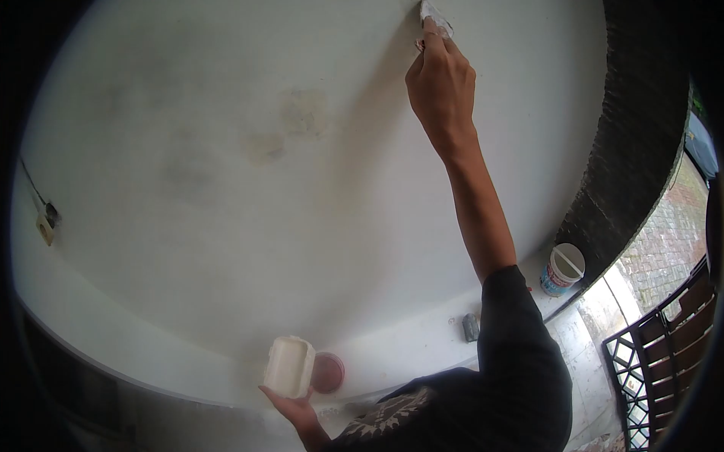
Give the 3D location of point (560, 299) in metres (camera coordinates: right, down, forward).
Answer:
(0.919, 0.334, 0.748)

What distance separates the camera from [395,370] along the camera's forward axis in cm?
81.1

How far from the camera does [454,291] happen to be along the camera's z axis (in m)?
0.89

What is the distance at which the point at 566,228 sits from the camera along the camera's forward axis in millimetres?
779

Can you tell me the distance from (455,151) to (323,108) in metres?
0.18

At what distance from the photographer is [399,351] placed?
859mm

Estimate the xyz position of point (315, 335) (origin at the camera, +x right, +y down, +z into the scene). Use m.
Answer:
(-0.181, 0.421, 0.822)

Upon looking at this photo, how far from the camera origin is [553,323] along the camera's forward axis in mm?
1060

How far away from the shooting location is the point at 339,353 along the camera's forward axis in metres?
0.90

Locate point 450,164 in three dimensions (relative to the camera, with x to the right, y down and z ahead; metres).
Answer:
(0.099, -0.069, 0.242)

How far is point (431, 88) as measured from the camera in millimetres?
198

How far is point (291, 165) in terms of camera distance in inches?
13.32

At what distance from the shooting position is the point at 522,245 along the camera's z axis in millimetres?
904
